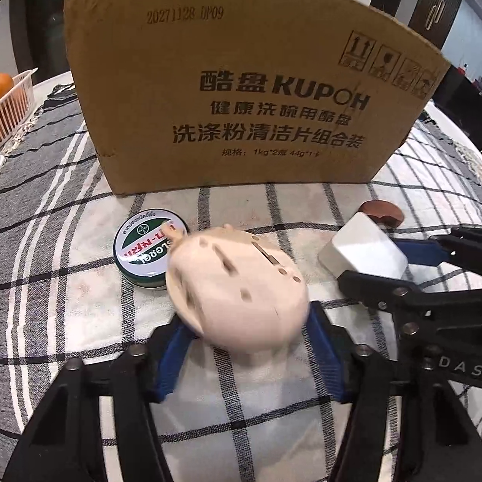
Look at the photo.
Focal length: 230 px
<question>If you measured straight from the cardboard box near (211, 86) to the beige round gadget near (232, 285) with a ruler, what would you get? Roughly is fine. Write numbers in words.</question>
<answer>Ten centimetres</answer>
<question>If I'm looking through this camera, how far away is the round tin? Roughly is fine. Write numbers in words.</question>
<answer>Twelve centimetres</answer>
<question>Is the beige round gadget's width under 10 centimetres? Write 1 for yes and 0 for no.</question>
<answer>1</answer>
